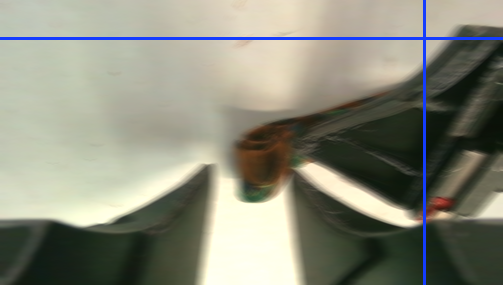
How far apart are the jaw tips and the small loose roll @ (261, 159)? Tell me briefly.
The small loose roll @ (261, 159) lies roughly 0.4 in from the fingertips.
